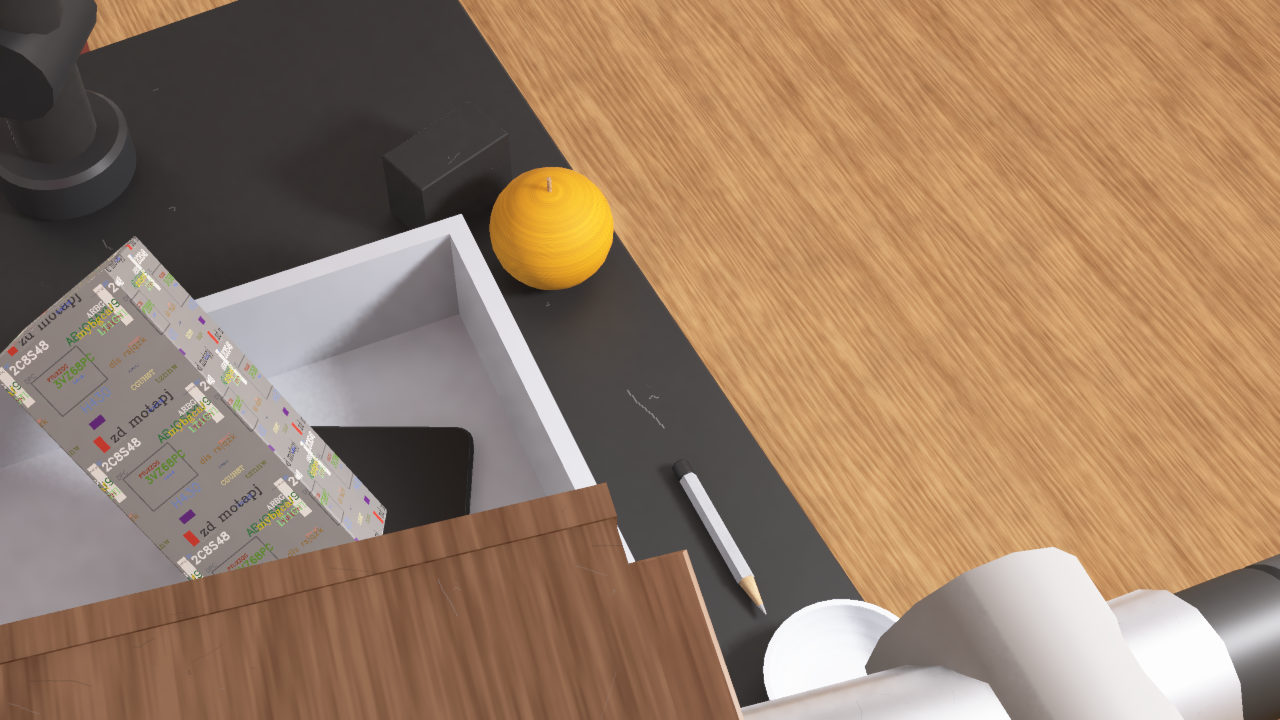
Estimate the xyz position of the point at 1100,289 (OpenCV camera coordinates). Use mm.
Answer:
(550, -84, 2318)

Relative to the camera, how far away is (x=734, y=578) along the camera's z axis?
40.24 inches

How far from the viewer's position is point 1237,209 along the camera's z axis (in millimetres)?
2392

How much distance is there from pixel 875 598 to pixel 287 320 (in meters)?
1.134

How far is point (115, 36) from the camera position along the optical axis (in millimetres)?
2568

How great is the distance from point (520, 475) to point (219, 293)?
0.189 m

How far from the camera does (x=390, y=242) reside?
3.478ft

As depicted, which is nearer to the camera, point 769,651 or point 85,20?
point 769,651

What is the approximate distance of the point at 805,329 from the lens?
2.282 metres

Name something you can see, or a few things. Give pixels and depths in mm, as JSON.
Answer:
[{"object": "box", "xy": [181, 424], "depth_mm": 907}]

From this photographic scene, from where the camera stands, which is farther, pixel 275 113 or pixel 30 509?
pixel 275 113

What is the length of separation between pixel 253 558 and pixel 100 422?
96 millimetres

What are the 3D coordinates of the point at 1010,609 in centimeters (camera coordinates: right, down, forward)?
(14.0, 9.4, 73.1)

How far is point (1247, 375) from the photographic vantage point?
2243 mm

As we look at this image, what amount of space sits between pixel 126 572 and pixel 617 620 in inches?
29.64

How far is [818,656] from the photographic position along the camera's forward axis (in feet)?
3.247

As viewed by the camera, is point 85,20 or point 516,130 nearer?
point 85,20

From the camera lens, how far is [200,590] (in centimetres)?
32.2
